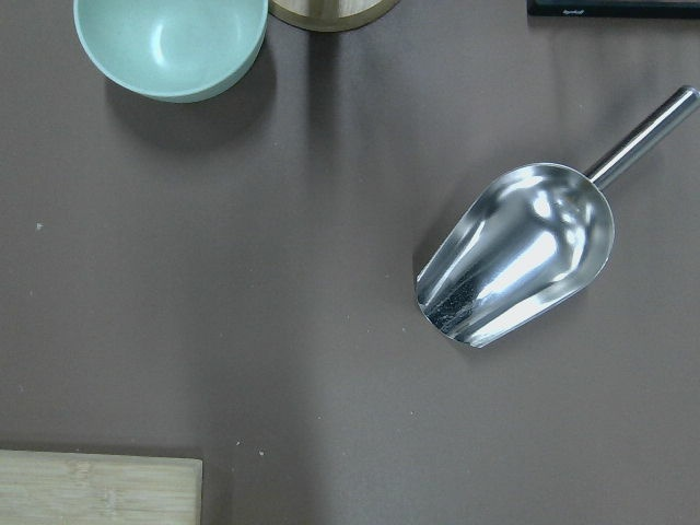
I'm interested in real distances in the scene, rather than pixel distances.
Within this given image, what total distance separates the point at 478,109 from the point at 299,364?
0.800 ft

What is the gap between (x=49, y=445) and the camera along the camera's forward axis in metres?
0.385

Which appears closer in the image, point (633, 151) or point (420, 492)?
point (633, 151)

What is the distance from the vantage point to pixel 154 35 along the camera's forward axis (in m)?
0.395

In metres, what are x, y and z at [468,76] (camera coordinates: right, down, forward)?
(0.093, -0.147, 0.401)

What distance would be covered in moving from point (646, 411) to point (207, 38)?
0.446 m

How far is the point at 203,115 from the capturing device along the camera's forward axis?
0.401m

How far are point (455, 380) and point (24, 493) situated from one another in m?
0.329

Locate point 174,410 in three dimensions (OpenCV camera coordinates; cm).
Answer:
(-13.5, 11.5, 38.7)

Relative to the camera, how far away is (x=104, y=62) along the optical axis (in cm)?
35.1

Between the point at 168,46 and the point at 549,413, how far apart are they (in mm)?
410

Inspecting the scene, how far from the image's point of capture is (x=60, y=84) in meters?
0.403

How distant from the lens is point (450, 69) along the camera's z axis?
40.2 cm

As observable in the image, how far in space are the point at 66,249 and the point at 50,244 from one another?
0.013 m

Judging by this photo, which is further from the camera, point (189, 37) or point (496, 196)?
point (189, 37)

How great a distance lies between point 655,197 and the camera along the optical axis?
0.395 meters

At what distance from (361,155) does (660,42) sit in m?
0.256

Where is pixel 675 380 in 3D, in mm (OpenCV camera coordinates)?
(248, 91, 387)

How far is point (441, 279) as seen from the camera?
37.2 centimetres

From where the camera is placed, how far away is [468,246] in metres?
0.367
